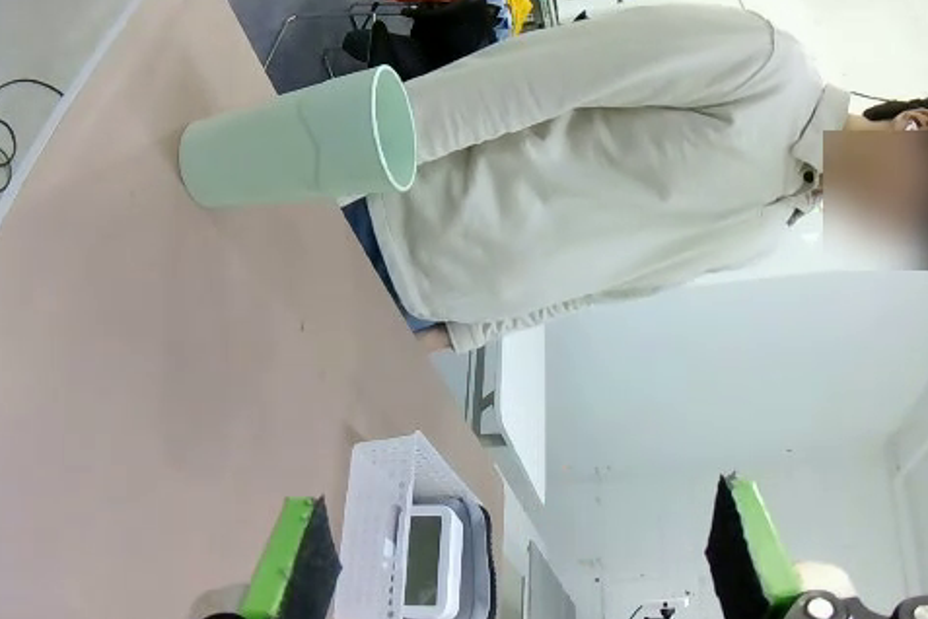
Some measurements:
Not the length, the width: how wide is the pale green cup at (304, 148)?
7.4 cm
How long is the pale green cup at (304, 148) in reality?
17.5 cm
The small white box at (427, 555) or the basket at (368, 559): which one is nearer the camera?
the basket
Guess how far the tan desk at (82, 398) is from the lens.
36.7 cm
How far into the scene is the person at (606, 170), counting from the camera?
86.8 cm
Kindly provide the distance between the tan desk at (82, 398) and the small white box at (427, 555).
51.2 cm
